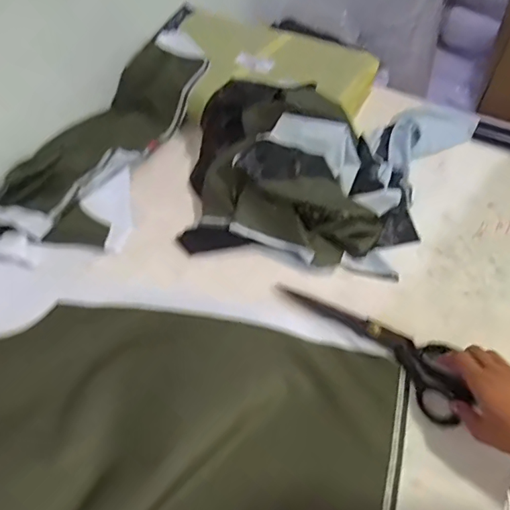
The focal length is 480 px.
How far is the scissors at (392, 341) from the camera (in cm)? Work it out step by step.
Edge pixels: (281, 284), (446, 426)
Physical span across the view: about 28.1 cm
Span in the image = sqrt((446 - 281)^2 + (426 - 284)^2) = 218 px
Depth = focal length * physical span / span in the image = 480 * 28.1 / 218 = 61.9 cm
